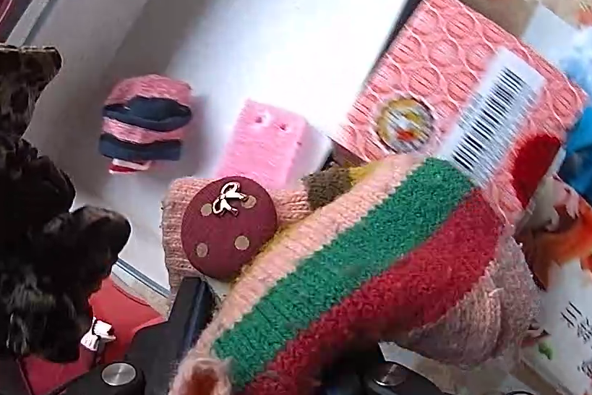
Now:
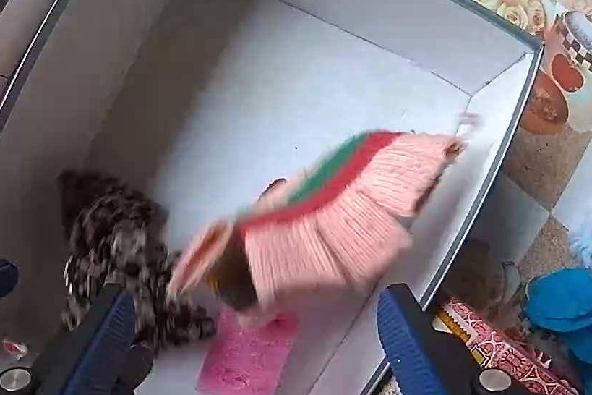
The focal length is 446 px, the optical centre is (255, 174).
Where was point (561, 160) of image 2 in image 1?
[513, 20]
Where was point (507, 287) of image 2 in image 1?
hidden
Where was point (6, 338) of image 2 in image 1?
hidden
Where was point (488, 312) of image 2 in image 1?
hidden
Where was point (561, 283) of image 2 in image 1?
hidden
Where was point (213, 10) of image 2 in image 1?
out of view
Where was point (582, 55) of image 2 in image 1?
out of view
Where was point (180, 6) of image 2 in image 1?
out of view
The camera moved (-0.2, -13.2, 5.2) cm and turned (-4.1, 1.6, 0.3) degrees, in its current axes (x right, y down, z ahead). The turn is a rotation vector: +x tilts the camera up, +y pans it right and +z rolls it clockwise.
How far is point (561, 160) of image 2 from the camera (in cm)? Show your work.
Match in image 1: (513, 20)
Lens distortion: too large to triangulate
Depth ≈ 23.1 cm
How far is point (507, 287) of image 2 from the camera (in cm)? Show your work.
Match in image 1: hidden, so can't triangulate
Depth ≈ 23.4 cm
